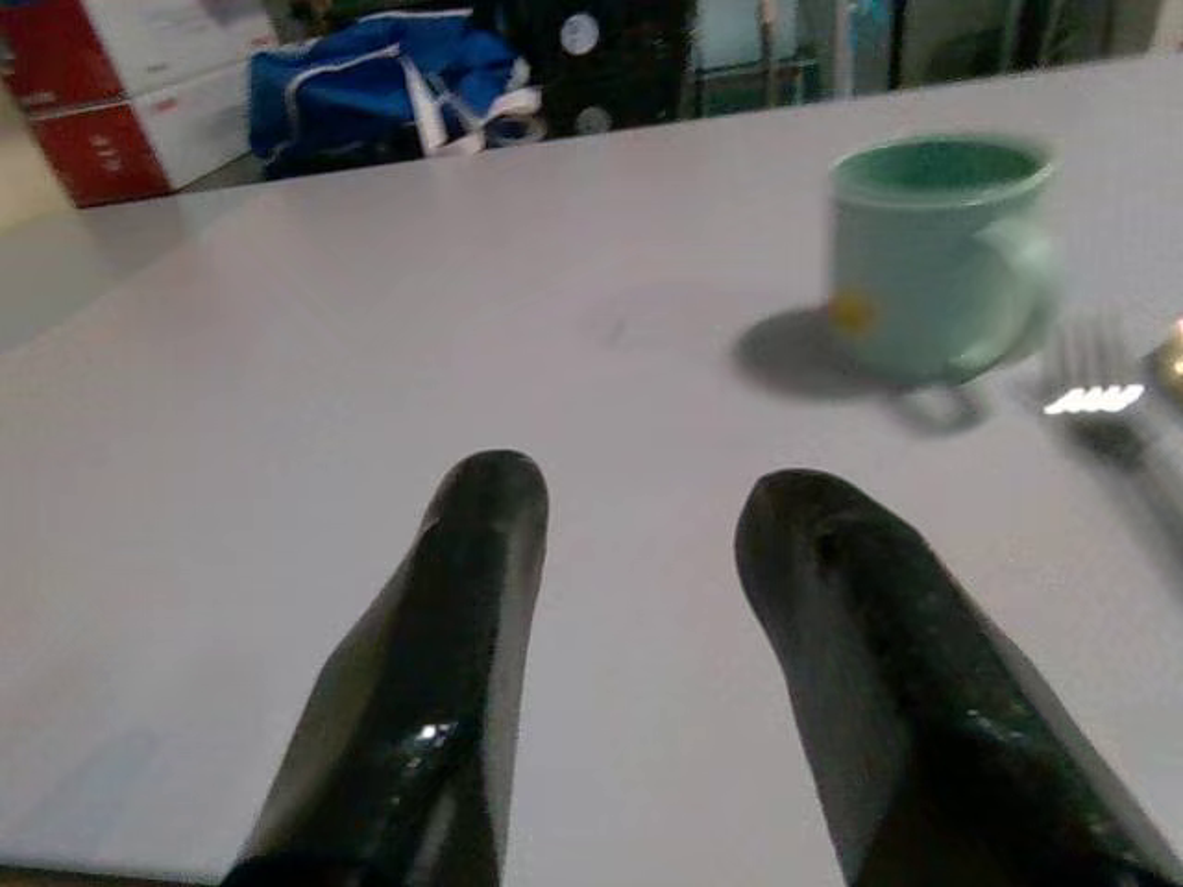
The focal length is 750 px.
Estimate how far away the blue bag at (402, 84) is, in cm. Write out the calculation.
Actual size ≈ 33.5 cm
Edge pixels: (251, 103), (528, 70)
Size in the image = √((528 - 251)² + (103 - 70)²) = 279 px
Depth = focal length × actual size / size in the image = 750 × 33.5 / 279 = 90.1 cm
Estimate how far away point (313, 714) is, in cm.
6.1
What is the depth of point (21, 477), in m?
0.359
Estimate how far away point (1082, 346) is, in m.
0.289
